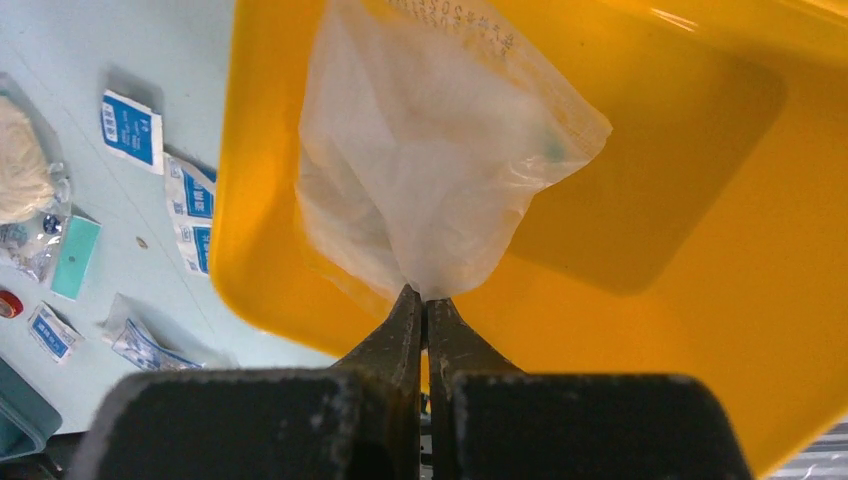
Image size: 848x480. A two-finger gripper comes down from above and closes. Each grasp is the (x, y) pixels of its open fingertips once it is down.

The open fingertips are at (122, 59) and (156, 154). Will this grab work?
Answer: No

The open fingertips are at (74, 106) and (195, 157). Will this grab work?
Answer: Yes

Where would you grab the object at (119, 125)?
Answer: [[91, 105], [181, 146]]

